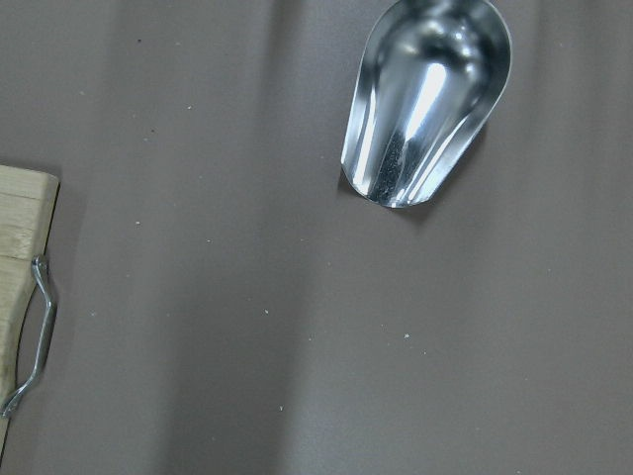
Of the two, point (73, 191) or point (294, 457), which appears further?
point (73, 191)

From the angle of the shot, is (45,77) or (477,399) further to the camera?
(45,77)

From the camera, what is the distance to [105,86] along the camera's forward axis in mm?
354

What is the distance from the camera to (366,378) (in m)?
0.327

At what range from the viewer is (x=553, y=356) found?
322 millimetres

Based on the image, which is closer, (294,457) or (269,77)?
(294,457)

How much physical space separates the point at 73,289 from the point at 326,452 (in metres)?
0.221

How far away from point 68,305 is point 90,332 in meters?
0.027

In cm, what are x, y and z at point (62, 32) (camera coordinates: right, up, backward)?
(-20.1, 16.1, -35.9)

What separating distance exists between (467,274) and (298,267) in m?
0.122

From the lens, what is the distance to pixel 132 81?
0.353 m

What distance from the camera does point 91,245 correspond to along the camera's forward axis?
0.344 meters

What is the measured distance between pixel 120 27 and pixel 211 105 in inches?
3.85

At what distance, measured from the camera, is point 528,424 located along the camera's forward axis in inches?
12.57

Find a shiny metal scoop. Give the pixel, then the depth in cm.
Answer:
(426, 98), 31.6 cm

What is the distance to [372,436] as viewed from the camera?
1.061 feet

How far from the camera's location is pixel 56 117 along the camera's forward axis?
353 mm

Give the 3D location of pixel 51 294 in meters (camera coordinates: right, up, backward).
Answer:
(-0.198, -0.044, -0.341)
